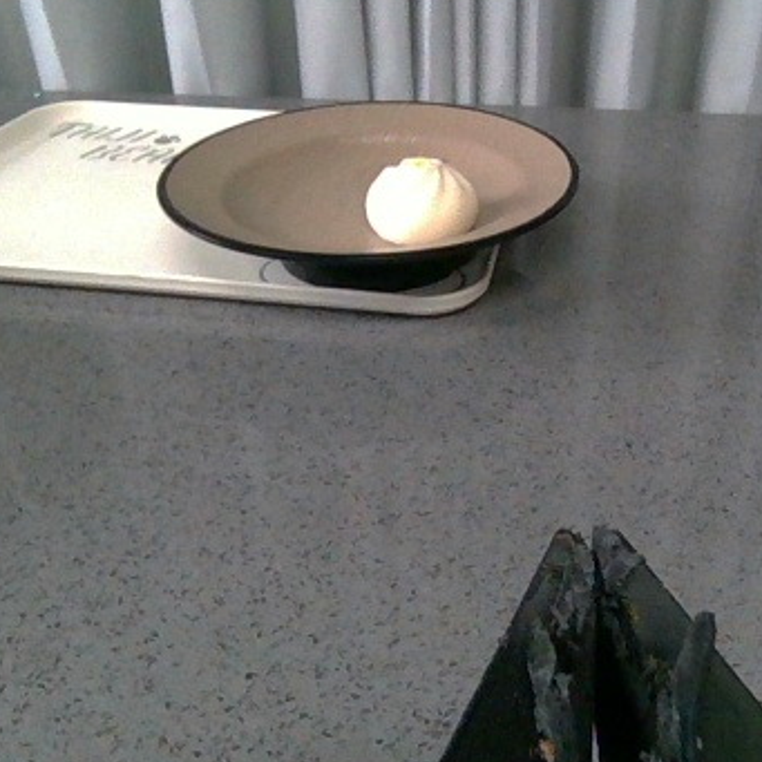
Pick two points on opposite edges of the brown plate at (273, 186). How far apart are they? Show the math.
Real size ~ 21.5 cm
Edges: (159, 188), (575, 188)
Size in the image = 575 - 159 = 416 px
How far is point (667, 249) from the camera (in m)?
0.527
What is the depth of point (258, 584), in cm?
29.9
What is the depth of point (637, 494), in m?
0.342
